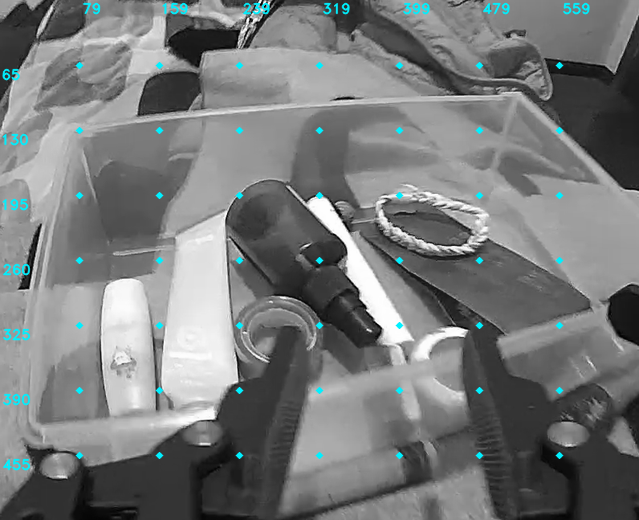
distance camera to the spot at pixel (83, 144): 22 centimetres
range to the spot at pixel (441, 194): 28 centimetres
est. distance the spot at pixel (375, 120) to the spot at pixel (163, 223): 13 centimetres
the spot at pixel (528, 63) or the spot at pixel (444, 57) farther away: the spot at pixel (528, 63)
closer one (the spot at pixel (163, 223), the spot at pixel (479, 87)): the spot at pixel (163, 223)
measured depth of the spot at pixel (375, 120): 26 centimetres
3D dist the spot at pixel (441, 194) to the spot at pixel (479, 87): 24 centimetres
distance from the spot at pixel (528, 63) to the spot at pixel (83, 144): 55 centimetres
